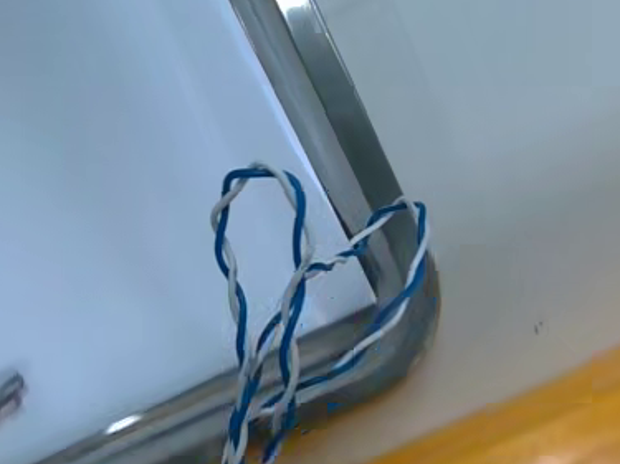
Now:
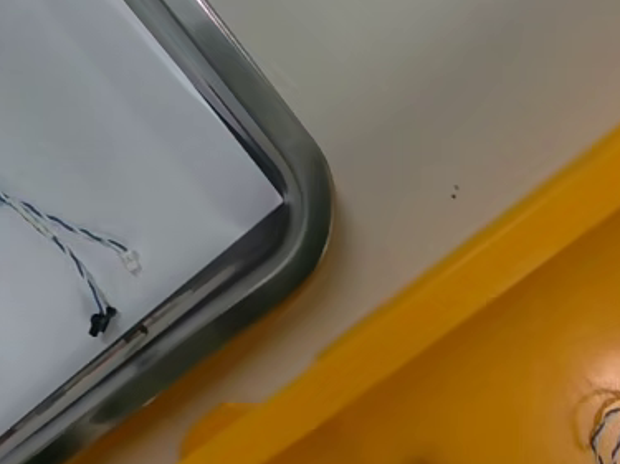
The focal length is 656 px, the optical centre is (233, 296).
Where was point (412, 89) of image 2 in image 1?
[521, 220]
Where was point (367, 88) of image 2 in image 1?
[479, 209]
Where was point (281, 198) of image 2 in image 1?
[375, 298]
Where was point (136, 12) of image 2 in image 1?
[271, 83]
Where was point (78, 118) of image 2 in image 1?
[187, 171]
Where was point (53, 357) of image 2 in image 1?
[101, 401]
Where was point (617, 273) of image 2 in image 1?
out of view
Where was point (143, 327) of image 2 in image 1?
[202, 392]
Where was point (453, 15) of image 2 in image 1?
[576, 160]
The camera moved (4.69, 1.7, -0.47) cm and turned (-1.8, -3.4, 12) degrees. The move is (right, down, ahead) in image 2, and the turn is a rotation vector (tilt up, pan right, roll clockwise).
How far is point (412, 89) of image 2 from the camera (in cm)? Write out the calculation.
Match in image 1: (521, 220)
Lens distortion: small
Corrected for the turn = (521, 220) rotated by (1.8, 3.4, -12) degrees = (545, 132)
Parallax in x = 545 - 412 = 133 px
Pixels from centre = 545 - 233 = 312 px
Depth = (focal length * move right - pixels from centre * move ahead) / parallax = (656 * 4.69 - 312 * (-0.47)) / 133 = (3076.64 - (-146.64)) / 133 = 3223.28 / 133 = 24.2 cm
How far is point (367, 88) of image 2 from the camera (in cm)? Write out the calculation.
Match in image 1: (479, 209)
Lens distortion: small
Corrected for the turn = (479, 209) rotated by (1.8, 3.4, -12) degrees = (499, 131)
Parallax in x = 499 - 367 = 132 px
Pixels from centre = 499 - 233 = 266 px
Depth = (focal length * move right - pixels from centre * move ahead) / parallax = (656 * 4.69 - 266 * (-0.47)) / 132 = (3076.64 - (-125.02)) / 132 = 3201.66 / 132 = 24.3 cm
